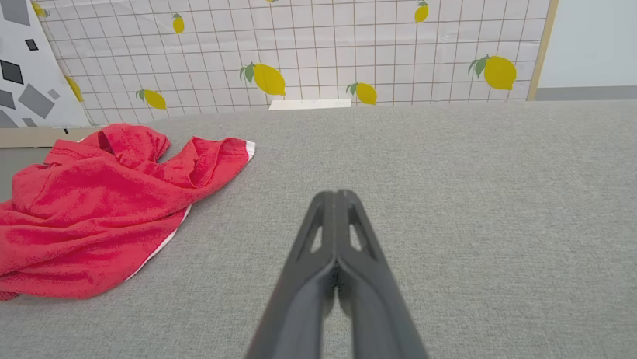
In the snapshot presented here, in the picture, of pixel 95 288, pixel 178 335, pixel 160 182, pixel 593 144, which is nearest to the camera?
pixel 178 335

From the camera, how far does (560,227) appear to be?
0.289 metres

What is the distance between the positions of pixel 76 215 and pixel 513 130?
16.85 inches

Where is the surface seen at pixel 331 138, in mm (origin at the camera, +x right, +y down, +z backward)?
(14, -46, -426)

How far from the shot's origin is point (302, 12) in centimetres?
89.1

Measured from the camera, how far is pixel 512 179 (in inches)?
13.32

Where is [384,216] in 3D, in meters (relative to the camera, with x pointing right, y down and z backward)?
(0.054, 0.030, -0.314)

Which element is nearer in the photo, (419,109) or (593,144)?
(593,144)

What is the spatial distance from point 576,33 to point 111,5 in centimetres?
121.9

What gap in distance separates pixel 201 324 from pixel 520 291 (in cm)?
21.5

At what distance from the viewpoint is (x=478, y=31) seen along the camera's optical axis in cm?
88.0

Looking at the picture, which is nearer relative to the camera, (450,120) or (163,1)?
(450,120)

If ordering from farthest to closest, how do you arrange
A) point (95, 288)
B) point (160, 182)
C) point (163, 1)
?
point (163, 1), point (160, 182), point (95, 288)

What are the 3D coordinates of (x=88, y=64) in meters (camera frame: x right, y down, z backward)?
(-0.626, -0.313, -1.020)

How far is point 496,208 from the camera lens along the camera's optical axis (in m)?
0.311

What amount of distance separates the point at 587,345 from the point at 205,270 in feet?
0.845

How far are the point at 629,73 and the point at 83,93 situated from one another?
1.578 meters

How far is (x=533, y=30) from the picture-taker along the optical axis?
86.6cm

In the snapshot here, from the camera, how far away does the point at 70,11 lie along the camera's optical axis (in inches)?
36.72

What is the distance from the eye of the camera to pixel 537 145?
38.0 centimetres

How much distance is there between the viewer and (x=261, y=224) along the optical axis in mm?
323

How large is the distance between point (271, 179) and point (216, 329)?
6.17 inches

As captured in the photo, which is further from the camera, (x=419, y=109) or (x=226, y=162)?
(x=419, y=109)
